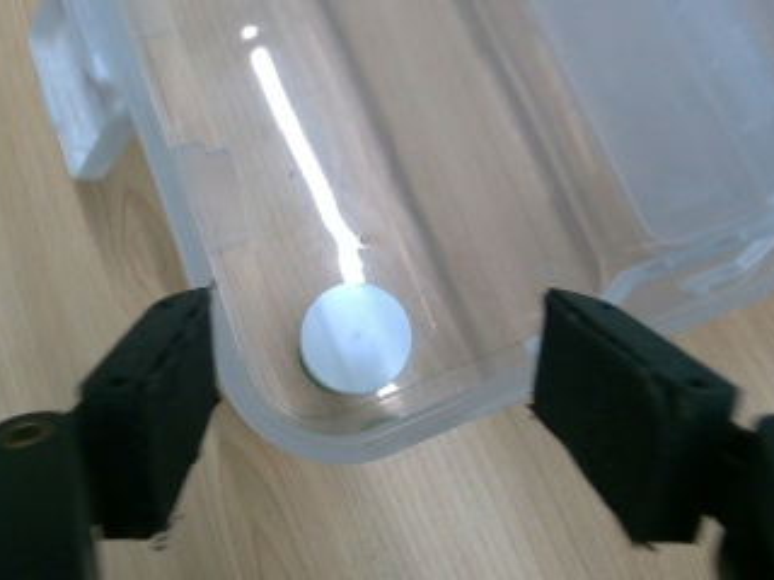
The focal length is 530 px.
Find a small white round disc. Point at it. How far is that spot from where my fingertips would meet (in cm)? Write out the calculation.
Where the fingertips would meet: at (372, 320), depth ≈ 11.2 cm
Small white round disc: at (354, 334), depth ≈ 18.9 cm
Ahead = object depth - fingertip depth = 18.9 - 11.2 = 7.7 cm
Right of the fingertips ≈ 0.0 cm
Down from the fingertips ≈ 1.0 cm
Straight-line distance = √(ahead² + right² + down²) = √(7.7² + 0.0² + 1.0²) = 7.8 cm
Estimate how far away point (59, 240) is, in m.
0.243
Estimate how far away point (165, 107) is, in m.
0.259
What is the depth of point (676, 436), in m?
0.065
